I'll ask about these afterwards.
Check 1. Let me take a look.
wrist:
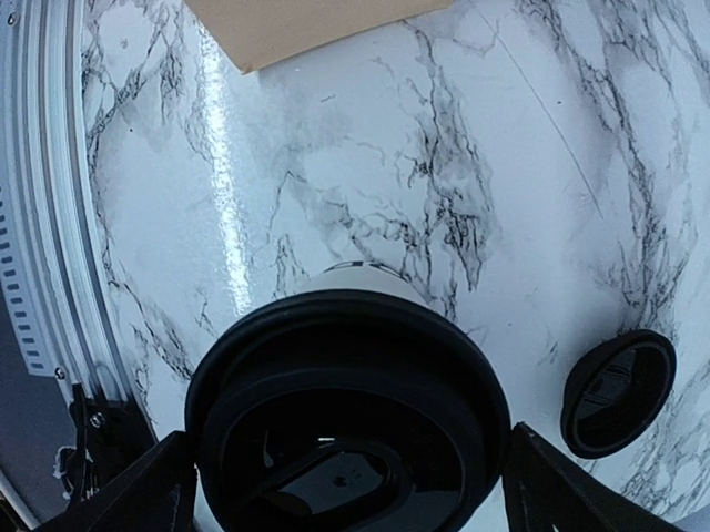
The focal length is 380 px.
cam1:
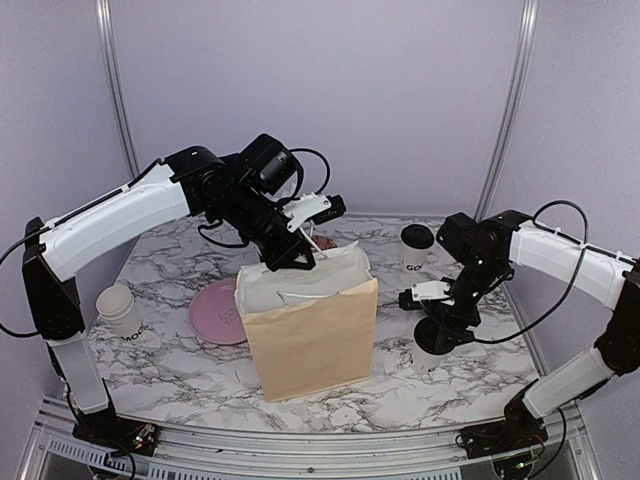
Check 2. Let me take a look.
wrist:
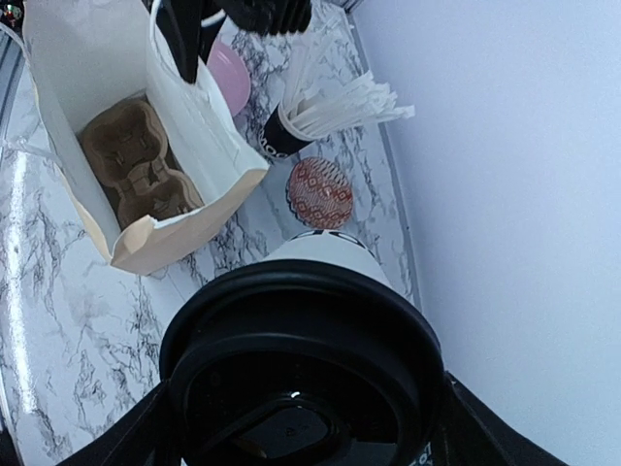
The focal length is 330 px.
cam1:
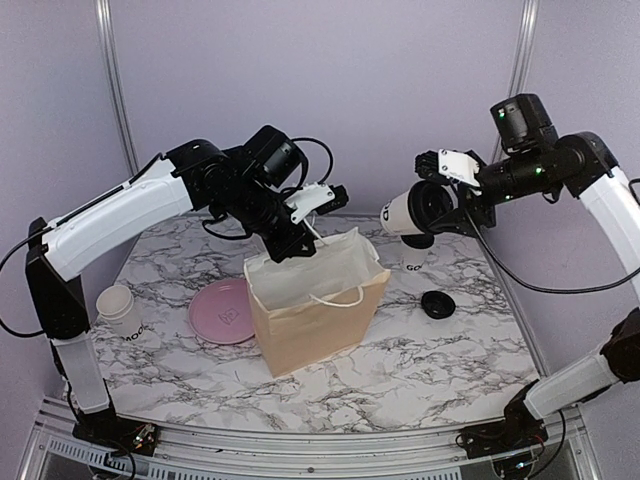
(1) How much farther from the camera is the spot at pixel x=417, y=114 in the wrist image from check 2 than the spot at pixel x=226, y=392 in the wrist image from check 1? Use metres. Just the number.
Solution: 0.582
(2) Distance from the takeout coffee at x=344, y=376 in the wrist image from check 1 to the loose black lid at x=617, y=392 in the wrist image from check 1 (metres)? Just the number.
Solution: 0.219
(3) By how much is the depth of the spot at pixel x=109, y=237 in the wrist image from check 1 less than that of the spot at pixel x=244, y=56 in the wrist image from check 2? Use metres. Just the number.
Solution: 0.365
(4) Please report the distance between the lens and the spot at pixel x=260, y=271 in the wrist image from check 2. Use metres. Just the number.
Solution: 0.082
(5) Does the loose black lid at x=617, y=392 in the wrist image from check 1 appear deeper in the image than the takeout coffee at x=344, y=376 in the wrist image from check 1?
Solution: yes
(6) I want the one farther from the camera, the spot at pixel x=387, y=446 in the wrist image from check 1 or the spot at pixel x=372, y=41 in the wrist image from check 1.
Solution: spot at pixel x=372, y=41 in the wrist image from check 1
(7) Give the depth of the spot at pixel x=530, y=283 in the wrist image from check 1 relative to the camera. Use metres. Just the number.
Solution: 0.189
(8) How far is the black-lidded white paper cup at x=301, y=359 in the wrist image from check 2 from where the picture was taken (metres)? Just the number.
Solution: 0.073
